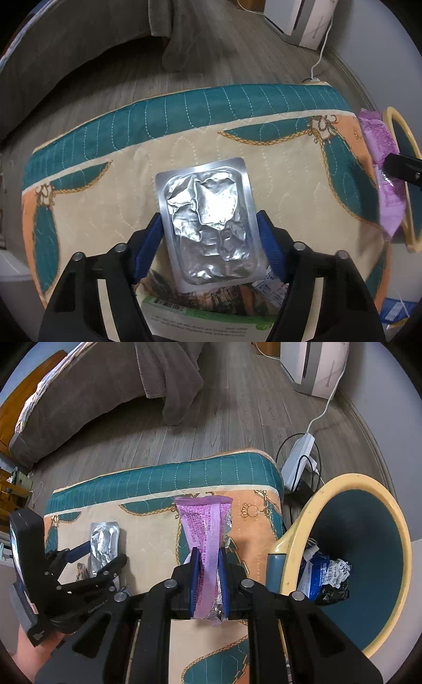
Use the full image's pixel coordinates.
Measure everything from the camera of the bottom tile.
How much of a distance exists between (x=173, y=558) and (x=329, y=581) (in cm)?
31.3

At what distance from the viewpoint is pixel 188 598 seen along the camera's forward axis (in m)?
0.067

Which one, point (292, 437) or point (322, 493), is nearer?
point (322, 493)

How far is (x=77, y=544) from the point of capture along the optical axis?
0.217 metres

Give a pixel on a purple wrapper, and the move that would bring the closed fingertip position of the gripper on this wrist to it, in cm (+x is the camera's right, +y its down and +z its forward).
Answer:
[207, 531], offset (-0.2, -2.3, -0.6)

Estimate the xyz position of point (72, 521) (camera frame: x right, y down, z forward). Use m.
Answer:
(-0.258, 0.014, 0.228)

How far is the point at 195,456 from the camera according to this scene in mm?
504

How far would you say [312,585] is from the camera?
26.1 cm

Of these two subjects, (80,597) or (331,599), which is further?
(331,599)

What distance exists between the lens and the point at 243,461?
19.6cm

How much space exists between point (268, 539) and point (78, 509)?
1.032 feet

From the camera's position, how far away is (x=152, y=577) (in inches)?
7.05

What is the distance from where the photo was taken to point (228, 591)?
0.238 feet

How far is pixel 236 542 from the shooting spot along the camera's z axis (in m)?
0.171

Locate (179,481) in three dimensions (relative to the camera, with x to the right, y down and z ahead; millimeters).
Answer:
(-37, -41, 197)

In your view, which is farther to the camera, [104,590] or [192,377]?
[192,377]

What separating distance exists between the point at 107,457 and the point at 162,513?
24.24 inches

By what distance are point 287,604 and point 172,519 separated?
0.514 ft
